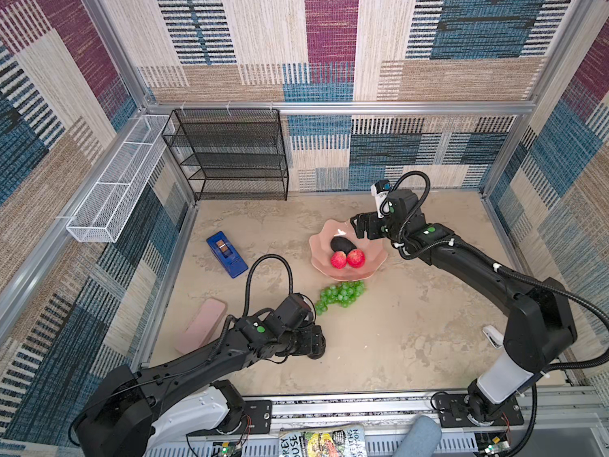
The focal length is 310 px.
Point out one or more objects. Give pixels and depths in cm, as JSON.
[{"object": "grey padded cylinder", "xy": [423, 436], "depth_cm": 69.6}]
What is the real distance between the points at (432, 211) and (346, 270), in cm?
44.6
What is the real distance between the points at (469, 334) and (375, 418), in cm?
35.0
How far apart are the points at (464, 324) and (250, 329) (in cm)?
63.1
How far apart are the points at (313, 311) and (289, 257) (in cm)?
38.1
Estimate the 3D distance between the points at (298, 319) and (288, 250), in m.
0.427
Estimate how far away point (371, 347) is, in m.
0.857
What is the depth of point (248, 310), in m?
0.682
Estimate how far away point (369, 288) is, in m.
0.965
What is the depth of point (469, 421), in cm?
73.7
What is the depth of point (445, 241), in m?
0.605
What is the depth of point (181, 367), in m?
0.481
